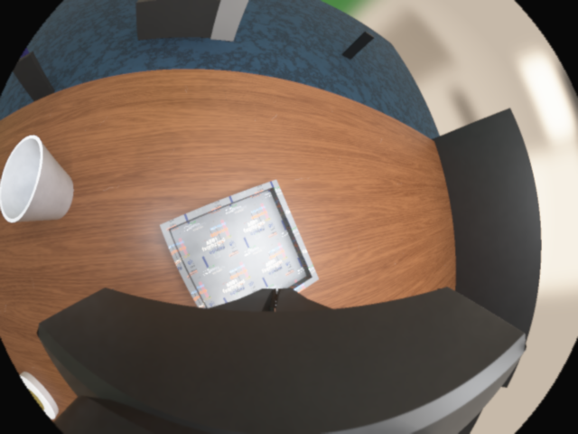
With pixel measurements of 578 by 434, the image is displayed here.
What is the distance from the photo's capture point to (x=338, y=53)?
70.81 inches

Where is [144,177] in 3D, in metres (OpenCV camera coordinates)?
(-0.160, -0.044, 0.172)

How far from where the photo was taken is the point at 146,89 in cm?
17.5

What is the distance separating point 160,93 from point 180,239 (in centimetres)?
19.9

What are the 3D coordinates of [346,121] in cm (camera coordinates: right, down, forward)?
(10.7, -17.7, 32.1)

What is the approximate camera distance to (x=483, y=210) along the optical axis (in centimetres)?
40.8

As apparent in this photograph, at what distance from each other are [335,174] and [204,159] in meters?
0.19

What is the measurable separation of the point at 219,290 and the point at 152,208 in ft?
0.38

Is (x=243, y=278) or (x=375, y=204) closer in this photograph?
(x=243, y=278)

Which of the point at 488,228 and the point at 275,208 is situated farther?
the point at 488,228

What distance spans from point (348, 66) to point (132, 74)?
2522mm

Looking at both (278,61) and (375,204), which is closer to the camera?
(375,204)

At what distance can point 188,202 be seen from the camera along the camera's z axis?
0.630 ft

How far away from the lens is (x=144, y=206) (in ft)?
0.56

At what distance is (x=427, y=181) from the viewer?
448 millimetres

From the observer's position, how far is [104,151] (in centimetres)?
14.8

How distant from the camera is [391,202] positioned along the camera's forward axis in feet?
1.13
